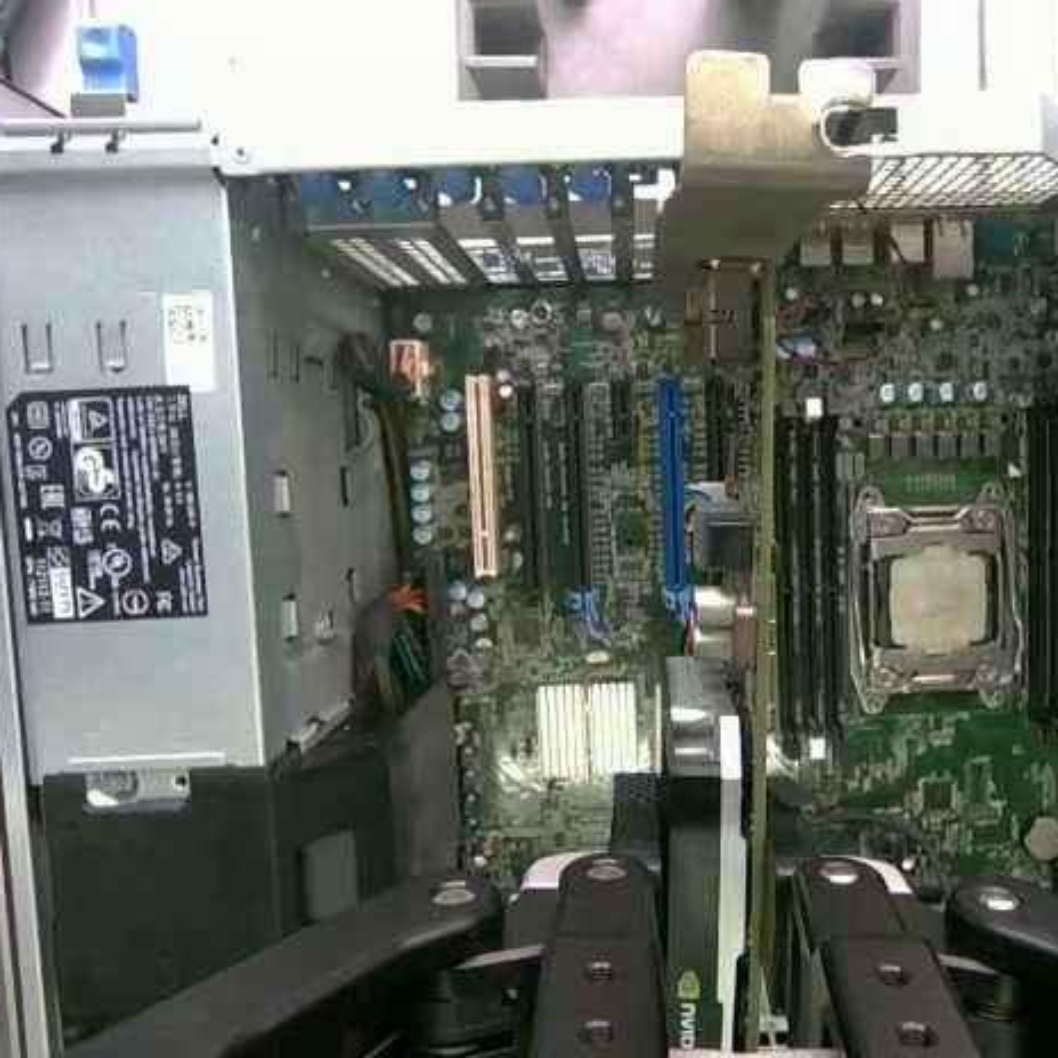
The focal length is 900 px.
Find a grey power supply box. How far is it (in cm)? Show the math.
Pixel: (131, 466)
Edge pixels: (171, 166), (214, 764)
Apparent span = √((214 - 171)² + (764 - 166)²) = 600 px
Real span ≈ 16.5 cm
Distance from the camera = focal length · real span / apparent span = 900 · 16.5 / 600 = 24.8 cm
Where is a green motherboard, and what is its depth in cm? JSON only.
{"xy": [584, 500], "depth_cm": 39.5}
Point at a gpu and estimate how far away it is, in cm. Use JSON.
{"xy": [703, 751], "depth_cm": 12.5}
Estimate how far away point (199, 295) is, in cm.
24.4
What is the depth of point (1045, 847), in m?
0.410
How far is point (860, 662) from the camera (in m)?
0.401
